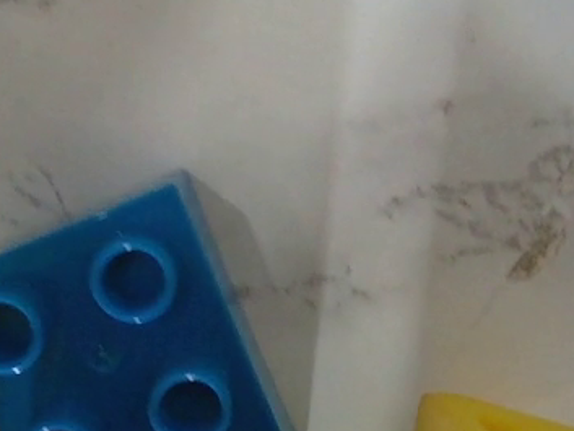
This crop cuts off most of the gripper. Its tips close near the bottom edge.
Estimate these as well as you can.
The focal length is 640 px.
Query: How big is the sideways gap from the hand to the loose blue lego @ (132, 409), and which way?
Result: 1.1 cm to the left
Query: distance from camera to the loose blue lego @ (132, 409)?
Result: 7.5 cm
